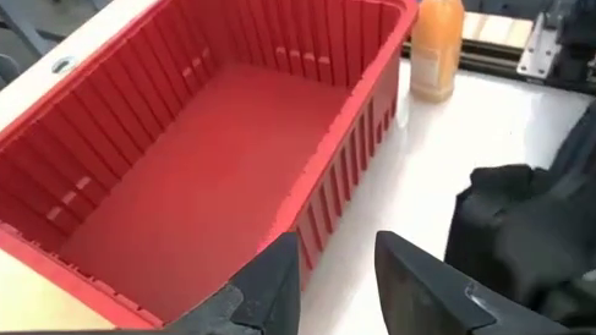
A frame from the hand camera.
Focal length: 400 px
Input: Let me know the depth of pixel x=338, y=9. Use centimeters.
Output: Approximately 63.9cm
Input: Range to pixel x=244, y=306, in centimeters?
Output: Approximately 6.4cm
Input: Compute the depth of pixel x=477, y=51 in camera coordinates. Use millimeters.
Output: Approximately 799mm
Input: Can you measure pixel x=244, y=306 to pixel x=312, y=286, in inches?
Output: Approximately 21.2in
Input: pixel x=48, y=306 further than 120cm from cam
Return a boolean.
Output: False
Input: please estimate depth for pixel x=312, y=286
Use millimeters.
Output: Approximately 579mm
